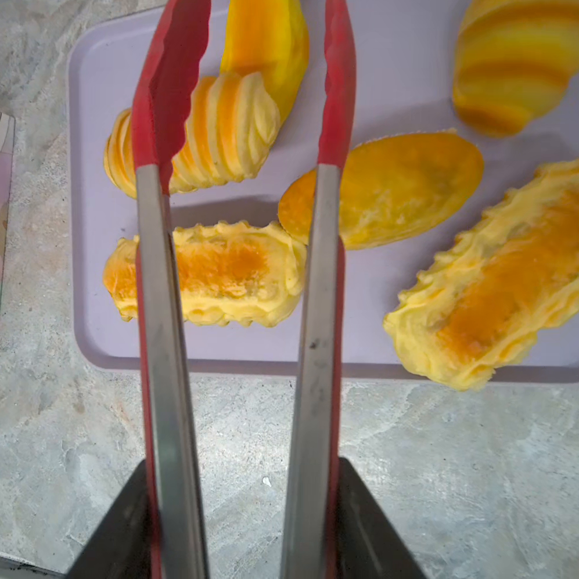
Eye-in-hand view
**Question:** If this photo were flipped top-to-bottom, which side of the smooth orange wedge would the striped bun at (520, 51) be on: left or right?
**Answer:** Right.

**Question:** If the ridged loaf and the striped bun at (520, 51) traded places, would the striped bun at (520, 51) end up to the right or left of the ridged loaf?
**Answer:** Left.

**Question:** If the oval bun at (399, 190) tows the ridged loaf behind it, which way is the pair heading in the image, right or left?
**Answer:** Right.

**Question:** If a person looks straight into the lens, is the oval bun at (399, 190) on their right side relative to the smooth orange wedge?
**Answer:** No.

